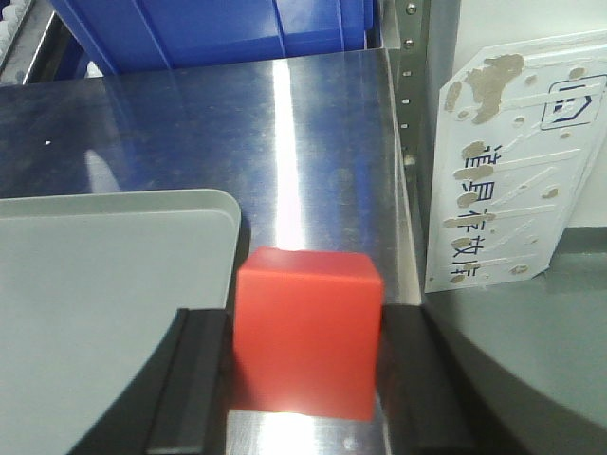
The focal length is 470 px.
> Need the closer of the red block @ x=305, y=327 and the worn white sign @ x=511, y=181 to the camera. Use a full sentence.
The nearer to the camera, of the red block @ x=305, y=327 and the worn white sign @ x=511, y=181, is the red block.
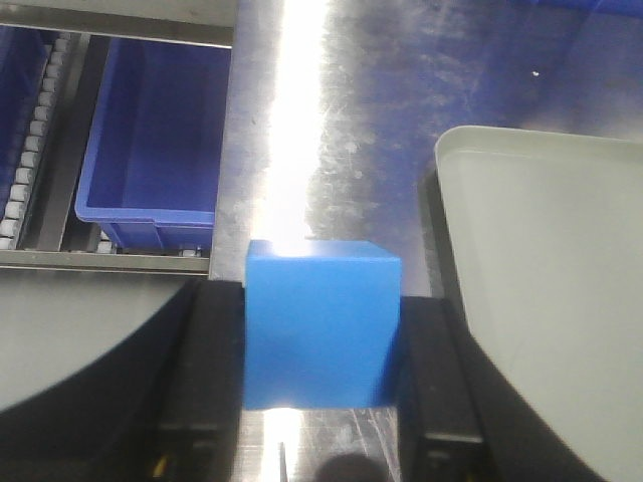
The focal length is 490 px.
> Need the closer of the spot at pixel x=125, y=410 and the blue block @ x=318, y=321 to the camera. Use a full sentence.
The nearer to the camera, of the spot at pixel x=125, y=410 and the blue block @ x=318, y=321, is the spot at pixel x=125, y=410.
